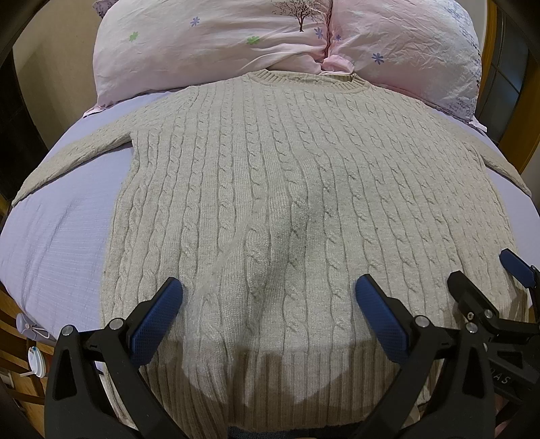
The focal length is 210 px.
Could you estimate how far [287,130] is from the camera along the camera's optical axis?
0.677ft

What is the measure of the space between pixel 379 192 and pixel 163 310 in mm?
172

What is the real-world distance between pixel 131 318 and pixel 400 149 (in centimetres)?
27.1

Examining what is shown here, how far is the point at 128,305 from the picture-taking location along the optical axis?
0.357 feet

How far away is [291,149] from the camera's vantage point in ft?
0.612

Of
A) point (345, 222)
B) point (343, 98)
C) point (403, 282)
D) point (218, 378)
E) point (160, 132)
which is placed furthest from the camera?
point (343, 98)

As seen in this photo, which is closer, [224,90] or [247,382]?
[247,382]

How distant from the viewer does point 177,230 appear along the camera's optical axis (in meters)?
0.141

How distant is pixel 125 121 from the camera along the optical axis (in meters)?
0.268

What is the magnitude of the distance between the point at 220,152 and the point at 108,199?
0.131m

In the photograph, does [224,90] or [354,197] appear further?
[224,90]

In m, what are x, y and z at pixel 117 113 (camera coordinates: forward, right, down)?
(0.301, -0.303, -0.227)

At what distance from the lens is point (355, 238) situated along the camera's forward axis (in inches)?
5.20

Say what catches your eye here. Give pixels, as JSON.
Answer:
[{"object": "lilac bed sheet", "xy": [61, 236]}, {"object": "beige cable-knit sweater", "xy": [287, 189]}]

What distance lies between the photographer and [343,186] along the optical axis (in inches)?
6.07

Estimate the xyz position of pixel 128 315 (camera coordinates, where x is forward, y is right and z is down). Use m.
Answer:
(0.105, -0.089, 0.058)

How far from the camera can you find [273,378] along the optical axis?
0.090m

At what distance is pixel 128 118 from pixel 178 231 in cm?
29.7
